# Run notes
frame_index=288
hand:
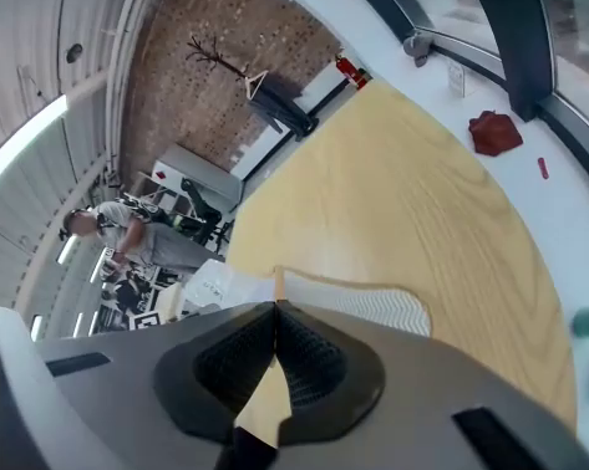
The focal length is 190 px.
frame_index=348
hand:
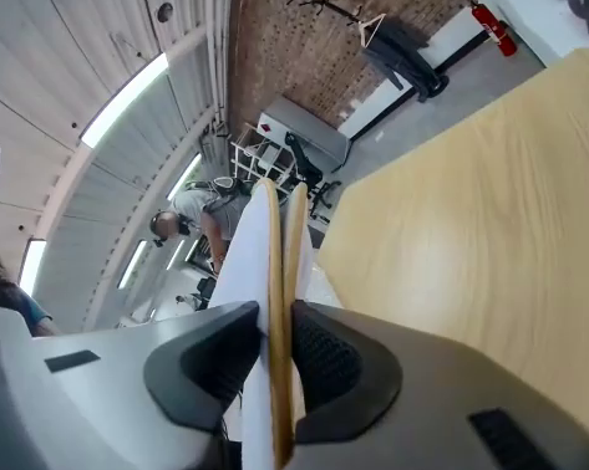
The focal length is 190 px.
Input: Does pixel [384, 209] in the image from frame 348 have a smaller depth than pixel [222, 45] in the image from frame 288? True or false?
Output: true
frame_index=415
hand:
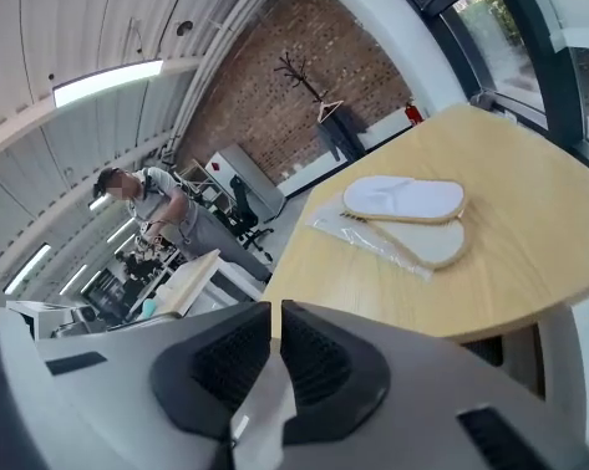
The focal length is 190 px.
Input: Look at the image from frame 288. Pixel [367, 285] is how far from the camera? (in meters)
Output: roughly 0.20 meters
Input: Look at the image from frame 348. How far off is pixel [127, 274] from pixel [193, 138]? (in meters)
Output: roughly 3.12 meters
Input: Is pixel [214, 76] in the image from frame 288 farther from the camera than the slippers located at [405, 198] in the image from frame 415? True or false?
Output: true
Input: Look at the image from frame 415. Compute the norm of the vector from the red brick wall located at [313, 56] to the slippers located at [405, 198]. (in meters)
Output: roughly 2.64 meters
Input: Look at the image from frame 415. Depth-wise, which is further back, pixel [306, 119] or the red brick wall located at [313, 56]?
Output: pixel [306, 119]
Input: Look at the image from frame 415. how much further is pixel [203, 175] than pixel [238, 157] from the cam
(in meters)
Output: roughly 0.87 meters
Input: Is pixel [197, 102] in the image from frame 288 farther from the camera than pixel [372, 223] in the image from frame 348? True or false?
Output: true
